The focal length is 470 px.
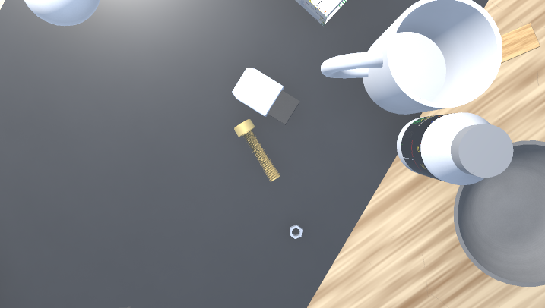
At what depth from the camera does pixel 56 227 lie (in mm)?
392

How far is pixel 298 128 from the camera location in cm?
38.3

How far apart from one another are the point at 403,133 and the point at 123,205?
9.17 inches

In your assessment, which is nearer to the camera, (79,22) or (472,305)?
(79,22)

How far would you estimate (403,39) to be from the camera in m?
0.37

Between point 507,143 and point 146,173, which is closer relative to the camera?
point 507,143

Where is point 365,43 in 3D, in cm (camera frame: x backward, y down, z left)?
(-37.8, -8.8, -7.4)

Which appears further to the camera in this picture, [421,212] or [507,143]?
[421,212]

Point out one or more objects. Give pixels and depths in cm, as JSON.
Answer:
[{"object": "block", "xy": [518, 42], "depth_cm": 36.0}, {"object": "bowl", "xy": [527, 217], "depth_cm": 37.7}, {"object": "nut", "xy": [298, 235], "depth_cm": 38.2}, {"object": "bolt", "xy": [256, 147], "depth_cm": 37.2}, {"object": "plug", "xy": [264, 95], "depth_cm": 36.7}, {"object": "mug", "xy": [428, 57], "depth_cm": 37.3}]

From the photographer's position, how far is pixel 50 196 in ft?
1.28

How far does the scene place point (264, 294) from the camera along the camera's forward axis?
0.39 metres

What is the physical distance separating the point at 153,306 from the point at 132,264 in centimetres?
3.9

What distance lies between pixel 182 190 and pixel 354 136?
14.7cm

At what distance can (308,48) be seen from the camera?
380 mm

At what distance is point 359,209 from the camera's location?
1.261ft

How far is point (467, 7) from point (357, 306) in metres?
0.24

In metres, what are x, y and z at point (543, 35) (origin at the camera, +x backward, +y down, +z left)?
(-0.374, -0.094, -0.212)

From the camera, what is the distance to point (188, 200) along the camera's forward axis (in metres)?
0.39
